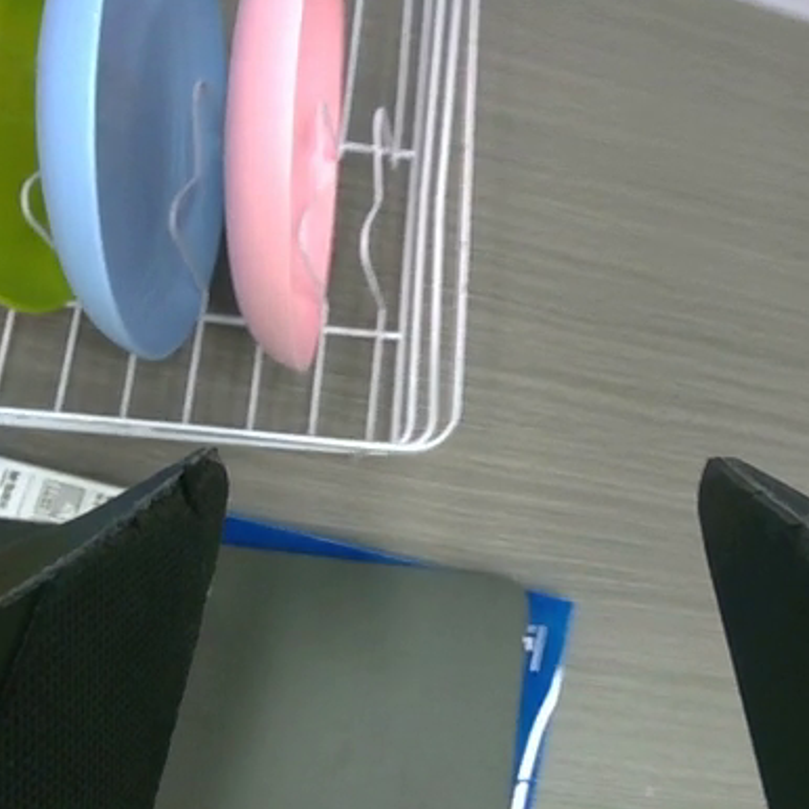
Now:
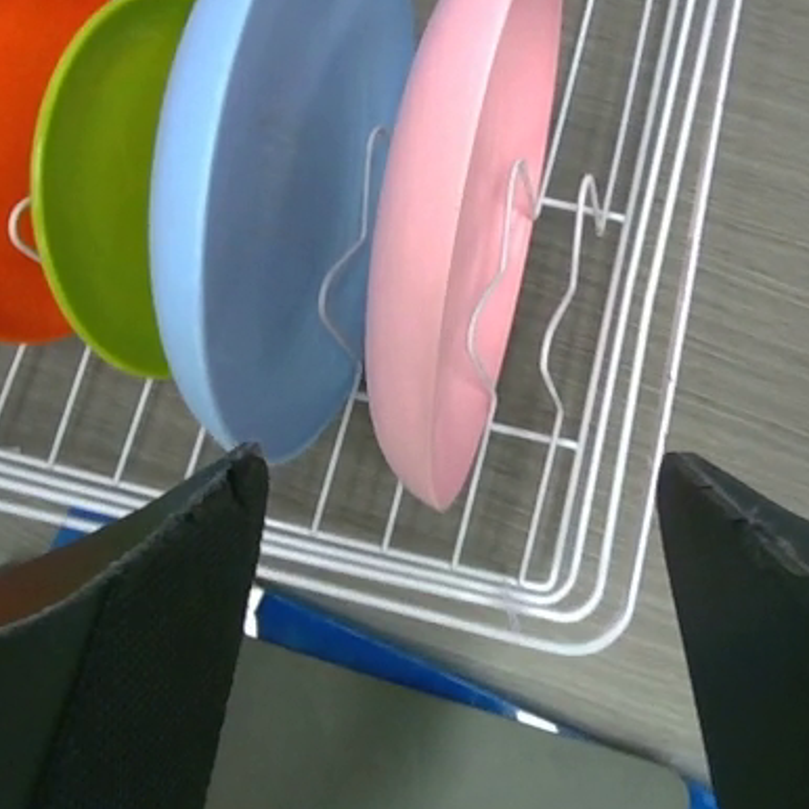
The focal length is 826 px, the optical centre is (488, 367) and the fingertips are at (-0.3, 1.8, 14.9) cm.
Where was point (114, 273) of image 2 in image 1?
out of view
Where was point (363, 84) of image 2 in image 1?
[179, 47]
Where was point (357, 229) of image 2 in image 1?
[190, 168]
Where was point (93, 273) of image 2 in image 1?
out of view
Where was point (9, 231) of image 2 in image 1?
out of view
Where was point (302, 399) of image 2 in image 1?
[169, 316]
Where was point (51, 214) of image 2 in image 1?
out of view
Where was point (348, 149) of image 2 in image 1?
[175, 101]
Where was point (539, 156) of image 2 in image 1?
[337, 109]
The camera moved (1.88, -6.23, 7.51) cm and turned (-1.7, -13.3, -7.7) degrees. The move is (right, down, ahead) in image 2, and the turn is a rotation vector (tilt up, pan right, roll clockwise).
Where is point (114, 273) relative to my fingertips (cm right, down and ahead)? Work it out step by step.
In image 1: out of view, so can't triangulate
Depth ≈ 29.6 cm
Right of the camera = (x − centre x) × depth / focal length = (114 − 488) × 29.6 / 826 = -13.4 cm
Down from the camera = (y − centre y) × depth / focal length = (273 − 367) × 29.6 / 826 = -3.4 cm
Offset = (right, down, depth) − fingertips = (-13.4, -3.4, 29.6) − (-0.3, 1.8, 14.9) = (-13.1, -5.2, 14.7) cm
Between the fingers? no
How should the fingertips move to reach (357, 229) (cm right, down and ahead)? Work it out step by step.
In image 1: (190, 168)
Lens distortion: small
With the camera's turn undone = (190, 168) rotated by (1.7, 13.3, 7.7) degrees = (420, 128)
Shift in y = 128 − 229 = -101 px
Pixels from centre = 128 − 367 = -239 px
Depth = (focal length × move down − pixels from centre × move ahead) / shift = (826 × (-6.23) − (-239) × 7.51) / (-101) = (-5145.98 − (-1794.89)) / (-101) = -3351.09 / (-101) = 33.2 cm
Right of the camera = (x − centre x) × depth / focal length = (357 − 488) × 33.2 / 826 = -5.3 cm
Down from the camera = (y − centre y) × depth / focal length = (229 − 367) × 33.2 / 826 = -5.5 cm
Offset = (right, down, depth) − fingertips = (-5.3, -5.5, 33.2) − (-0.3, 1.8, 14.9) = (-5.0, -7.3, 18.3) cm
Between the fingers? no
